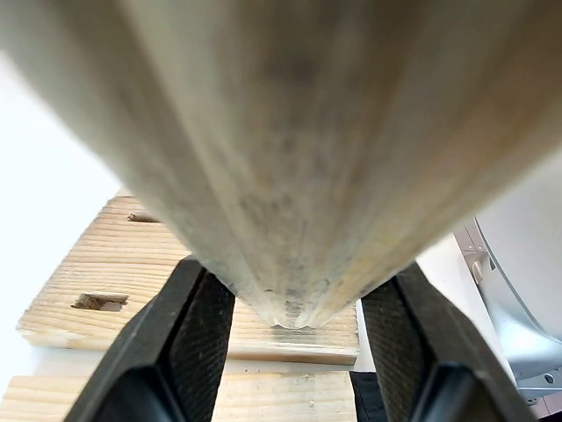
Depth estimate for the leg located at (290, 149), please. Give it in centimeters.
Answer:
approximately 3.7 centimeters
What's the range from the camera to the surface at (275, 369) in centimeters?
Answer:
approximately 16.7 centimeters
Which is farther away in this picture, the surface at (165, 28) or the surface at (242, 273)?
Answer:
the surface at (242, 273)
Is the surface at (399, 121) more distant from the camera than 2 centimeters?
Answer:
yes
